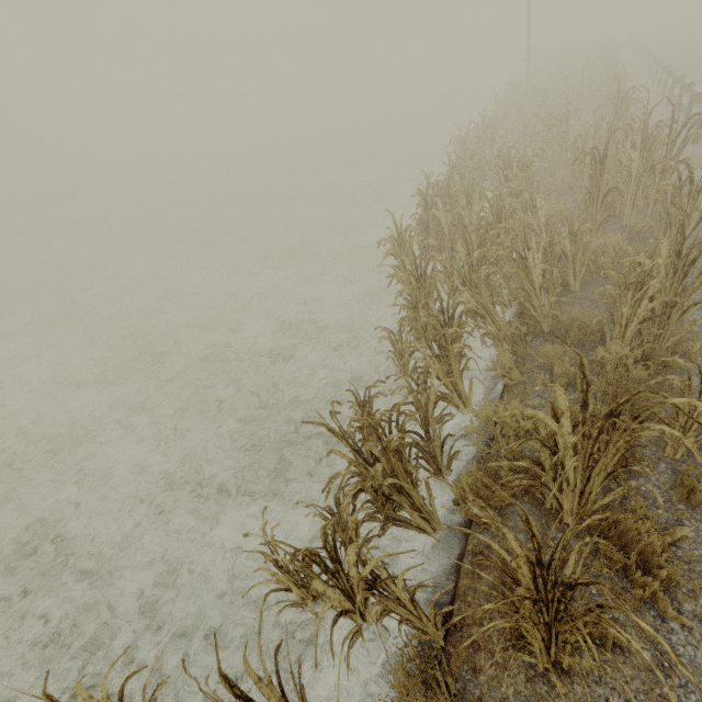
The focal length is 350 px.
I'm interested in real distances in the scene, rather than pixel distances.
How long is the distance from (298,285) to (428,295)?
16.3 feet

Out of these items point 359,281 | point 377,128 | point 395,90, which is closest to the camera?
point 359,281

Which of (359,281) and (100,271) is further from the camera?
(100,271)

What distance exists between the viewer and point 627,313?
13.0 ft

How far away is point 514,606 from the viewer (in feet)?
7.83

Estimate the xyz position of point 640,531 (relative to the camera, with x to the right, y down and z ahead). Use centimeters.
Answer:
(221, 138, 268)

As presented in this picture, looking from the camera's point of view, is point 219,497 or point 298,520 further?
point 219,497

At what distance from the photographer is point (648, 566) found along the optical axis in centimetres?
275

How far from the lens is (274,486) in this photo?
4.77 m

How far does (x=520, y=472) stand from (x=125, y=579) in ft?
15.5

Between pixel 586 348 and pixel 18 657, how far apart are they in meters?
7.67

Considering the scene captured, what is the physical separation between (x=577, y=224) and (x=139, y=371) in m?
9.11

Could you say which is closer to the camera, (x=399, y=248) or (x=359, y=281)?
(x=399, y=248)

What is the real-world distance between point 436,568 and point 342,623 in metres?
1.04

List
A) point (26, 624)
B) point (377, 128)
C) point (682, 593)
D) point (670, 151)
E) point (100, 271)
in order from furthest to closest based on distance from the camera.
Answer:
point (377, 128) → point (100, 271) → point (670, 151) → point (26, 624) → point (682, 593)

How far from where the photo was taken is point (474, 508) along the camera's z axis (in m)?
3.29

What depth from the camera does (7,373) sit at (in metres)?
9.59

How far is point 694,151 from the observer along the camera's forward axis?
30.6ft

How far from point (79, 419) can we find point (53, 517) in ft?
7.84

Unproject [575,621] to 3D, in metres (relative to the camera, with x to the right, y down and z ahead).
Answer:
(1.10, 1.32, 1.72)

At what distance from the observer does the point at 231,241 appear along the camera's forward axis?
1462 centimetres
